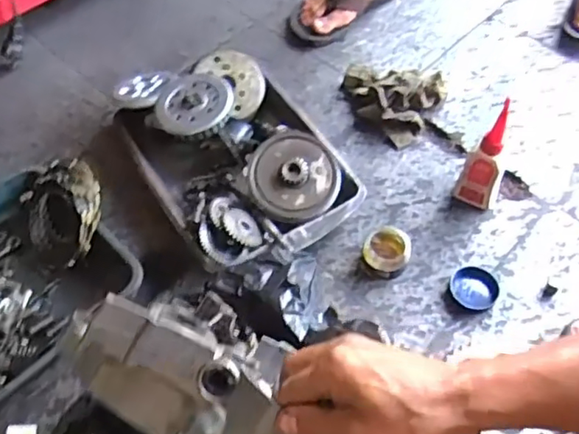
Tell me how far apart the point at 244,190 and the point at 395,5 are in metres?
0.499

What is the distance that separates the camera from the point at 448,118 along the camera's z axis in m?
0.928

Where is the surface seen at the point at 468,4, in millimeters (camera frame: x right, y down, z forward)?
(327, -387, 1076)

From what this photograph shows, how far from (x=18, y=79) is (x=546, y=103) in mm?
850

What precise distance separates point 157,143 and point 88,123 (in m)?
0.144

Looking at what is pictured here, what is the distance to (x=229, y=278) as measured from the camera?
617 millimetres

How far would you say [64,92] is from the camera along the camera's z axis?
95.8 centimetres

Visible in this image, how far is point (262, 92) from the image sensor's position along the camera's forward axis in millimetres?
899

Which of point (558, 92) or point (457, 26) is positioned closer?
point (558, 92)

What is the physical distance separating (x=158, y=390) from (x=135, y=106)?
19.95 inches

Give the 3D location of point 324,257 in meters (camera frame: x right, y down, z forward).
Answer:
(0.047, 0.055, 0.793)

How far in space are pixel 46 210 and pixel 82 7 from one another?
0.427m

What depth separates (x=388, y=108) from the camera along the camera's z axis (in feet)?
2.907

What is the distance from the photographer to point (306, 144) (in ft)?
2.609

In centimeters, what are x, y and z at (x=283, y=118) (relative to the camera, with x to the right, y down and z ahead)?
(-0.8, -15.0, 90.4)

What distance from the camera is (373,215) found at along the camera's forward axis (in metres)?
0.832

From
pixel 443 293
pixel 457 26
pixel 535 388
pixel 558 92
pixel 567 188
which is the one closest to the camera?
pixel 535 388

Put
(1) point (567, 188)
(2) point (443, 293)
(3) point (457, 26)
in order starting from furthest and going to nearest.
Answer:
(3) point (457, 26)
(1) point (567, 188)
(2) point (443, 293)

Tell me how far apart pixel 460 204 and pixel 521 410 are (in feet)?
1.670

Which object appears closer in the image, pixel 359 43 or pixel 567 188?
pixel 567 188

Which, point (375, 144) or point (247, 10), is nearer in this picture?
point (375, 144)

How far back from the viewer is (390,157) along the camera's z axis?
34.76 inches

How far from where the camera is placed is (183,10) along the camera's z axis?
1091mm
